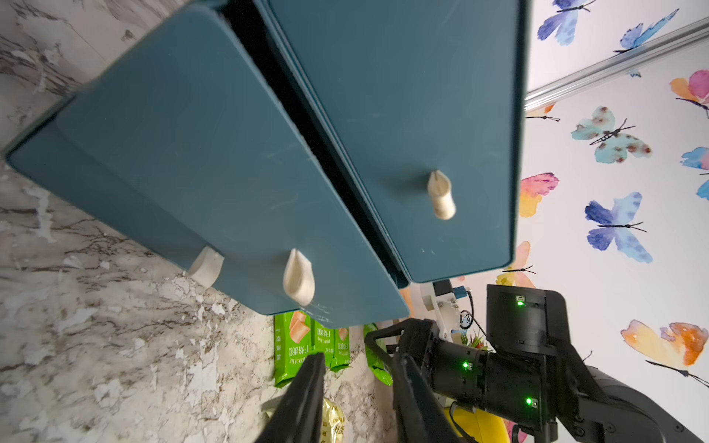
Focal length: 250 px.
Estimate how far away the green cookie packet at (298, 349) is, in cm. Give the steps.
Physical span ~ 4.2 cm
Edge pixels: (274, 349), (312, 349)
Apparent span = 312 - 274 = 38 px
Depth = focal length * physical span / apparent span = 250 * 4.2 / 38 = 27.6 cm
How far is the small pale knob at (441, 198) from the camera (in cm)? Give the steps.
Physical span ~ 2.2 cm
Edge pixels: (436, 170), (445, 219)
Apparent span = sqrt((445 - 436)**2 + (219 - 170)**2) = 50 px
Depth = focal length * physical span / apparent span = 250 * 2.2 / 50 = 11.0 cm
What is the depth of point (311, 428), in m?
0.08
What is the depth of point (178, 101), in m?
0.07
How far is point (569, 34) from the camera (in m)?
0.52
